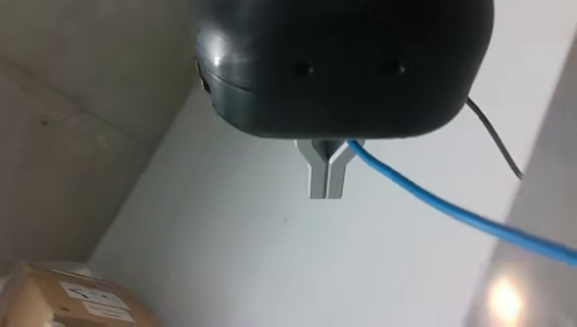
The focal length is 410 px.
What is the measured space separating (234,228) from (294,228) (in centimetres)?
28.8

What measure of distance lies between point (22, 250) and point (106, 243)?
357 mm

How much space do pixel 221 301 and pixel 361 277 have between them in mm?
515

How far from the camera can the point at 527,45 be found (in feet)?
3.36

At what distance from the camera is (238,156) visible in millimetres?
1699

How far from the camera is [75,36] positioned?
1.94 meters

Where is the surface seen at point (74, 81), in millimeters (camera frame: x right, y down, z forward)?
(-1037, -451, 1966)

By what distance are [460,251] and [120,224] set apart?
1.68 metres

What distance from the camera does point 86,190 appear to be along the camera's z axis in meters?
2.07

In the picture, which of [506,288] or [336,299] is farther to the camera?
[336,299]

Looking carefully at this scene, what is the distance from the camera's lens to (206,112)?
2.08 meters

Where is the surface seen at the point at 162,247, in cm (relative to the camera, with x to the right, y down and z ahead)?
(-53.8, 29.1, 170.6)

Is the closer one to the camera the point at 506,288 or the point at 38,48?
the point at 506,288

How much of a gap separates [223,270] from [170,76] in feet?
4.22

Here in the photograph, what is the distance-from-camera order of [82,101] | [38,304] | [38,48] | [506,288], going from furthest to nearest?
[82,101]
[38,48]
[38,304]
[506,288]

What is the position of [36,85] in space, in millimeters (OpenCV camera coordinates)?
(-1157, -411, 1867)

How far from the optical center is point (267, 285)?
1248mm

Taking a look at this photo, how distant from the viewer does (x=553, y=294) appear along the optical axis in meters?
0.23

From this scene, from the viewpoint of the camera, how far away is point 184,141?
207.6 centimetres

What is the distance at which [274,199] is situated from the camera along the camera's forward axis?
4.664 feet

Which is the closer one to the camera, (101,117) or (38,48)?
(38,48)

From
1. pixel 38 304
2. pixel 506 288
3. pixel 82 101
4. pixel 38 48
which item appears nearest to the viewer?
pixel 506 288

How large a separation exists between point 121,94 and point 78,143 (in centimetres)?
32.4
